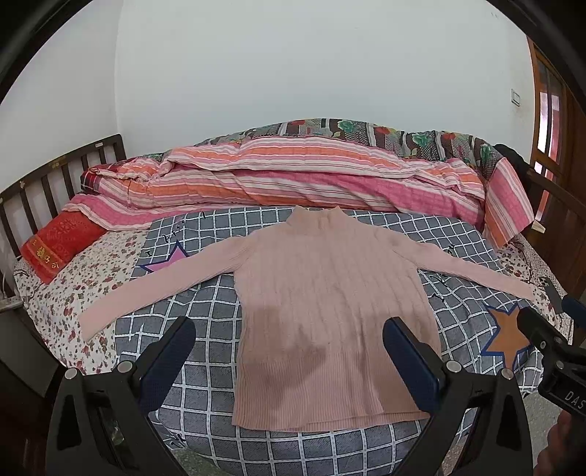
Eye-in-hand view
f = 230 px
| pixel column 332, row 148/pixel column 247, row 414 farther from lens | Pixel column 332, row 148. |
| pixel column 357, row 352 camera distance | 288 mm. |
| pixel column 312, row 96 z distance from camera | 678 mm. |
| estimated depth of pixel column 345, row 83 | 627 mm. |
